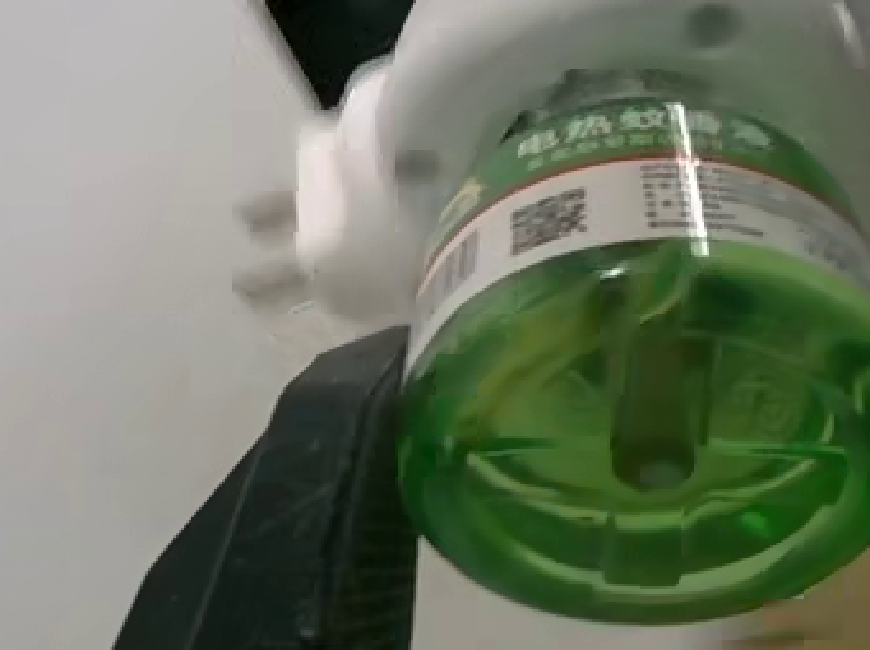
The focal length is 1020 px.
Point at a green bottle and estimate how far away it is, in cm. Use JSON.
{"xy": [664, 398], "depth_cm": 7.6}
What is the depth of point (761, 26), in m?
0.10
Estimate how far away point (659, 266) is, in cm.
7.5
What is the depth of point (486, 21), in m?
0.10
